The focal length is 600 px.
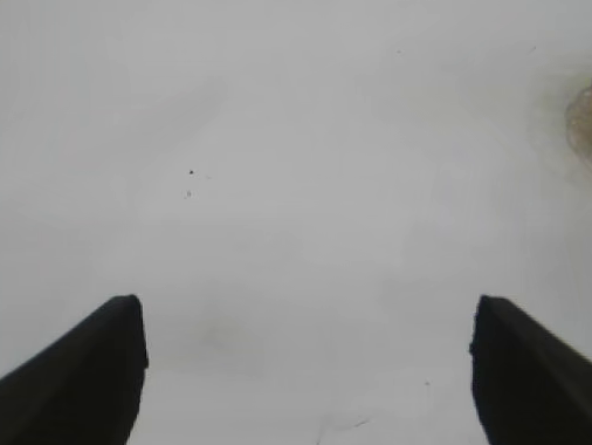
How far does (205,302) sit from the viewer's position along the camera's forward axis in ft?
1.288

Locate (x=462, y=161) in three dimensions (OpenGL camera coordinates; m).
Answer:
(0.126, 0.047, -0.455)

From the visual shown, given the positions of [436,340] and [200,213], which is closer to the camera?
[436,340]

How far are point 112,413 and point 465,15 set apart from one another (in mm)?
541

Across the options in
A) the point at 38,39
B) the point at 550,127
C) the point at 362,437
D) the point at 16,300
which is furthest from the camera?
the point at 38,39

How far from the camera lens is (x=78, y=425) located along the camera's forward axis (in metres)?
0.095

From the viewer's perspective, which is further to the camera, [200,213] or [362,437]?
[200,213]

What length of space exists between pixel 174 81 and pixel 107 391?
17.47 inches

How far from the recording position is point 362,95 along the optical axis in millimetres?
502

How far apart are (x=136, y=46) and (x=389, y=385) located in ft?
1.221

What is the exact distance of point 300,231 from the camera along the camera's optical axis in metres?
0.422

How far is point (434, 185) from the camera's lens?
442 mm

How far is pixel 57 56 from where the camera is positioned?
21.10 inches

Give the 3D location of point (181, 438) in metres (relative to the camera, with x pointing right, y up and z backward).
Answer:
(-0.063, -0.120, -0.345)

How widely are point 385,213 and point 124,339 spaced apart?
33.1cm

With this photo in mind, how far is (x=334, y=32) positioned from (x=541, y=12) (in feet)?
0.647

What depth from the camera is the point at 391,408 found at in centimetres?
34.8

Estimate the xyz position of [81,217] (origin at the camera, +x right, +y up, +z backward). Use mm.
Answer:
(-153, 4, -438)

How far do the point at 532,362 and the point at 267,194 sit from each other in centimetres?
35.4

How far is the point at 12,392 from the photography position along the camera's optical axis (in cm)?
8.6

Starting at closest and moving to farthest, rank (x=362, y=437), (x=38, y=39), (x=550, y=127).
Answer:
(x=362, y=437) → (x=550, y=127) → (x=38, y=39)

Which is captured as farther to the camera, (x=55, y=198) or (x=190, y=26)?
(x=190, y=26)

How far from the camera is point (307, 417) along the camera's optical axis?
0.348 meters
